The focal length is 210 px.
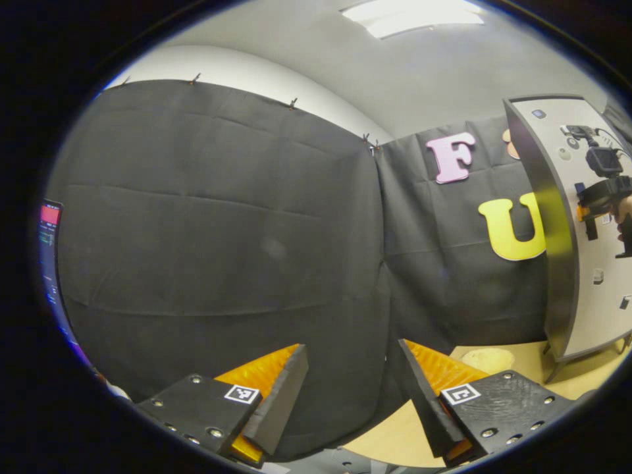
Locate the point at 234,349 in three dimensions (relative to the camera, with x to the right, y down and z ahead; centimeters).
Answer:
(-27.2, 38.8, 53.3)

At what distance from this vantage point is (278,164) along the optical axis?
79.7 centimetres

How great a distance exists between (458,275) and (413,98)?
231.1 centimetres

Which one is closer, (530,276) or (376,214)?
(530,276)

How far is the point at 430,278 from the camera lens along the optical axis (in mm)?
889

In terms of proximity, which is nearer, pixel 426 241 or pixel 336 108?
pixel 426 241

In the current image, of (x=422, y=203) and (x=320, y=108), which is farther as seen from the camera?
(x=320, y=108)

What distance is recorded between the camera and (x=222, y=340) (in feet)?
1.712

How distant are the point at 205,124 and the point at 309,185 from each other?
21.07 inches

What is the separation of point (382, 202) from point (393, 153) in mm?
387

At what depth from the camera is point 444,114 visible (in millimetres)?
1880

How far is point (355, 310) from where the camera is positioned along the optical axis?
0.867m

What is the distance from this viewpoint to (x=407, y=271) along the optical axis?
976 millimetres

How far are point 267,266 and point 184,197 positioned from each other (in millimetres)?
374

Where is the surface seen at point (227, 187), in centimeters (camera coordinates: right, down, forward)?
(-29.9, -18.1, 64.1)

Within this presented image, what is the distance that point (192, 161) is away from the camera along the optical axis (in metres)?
0.570

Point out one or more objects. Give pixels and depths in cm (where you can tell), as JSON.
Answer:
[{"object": "pale round coaster", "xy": [488, 359], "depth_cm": 36.8}, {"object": "cabinet", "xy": [589, 303]}]

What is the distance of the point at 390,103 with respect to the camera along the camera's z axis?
76.26 inches
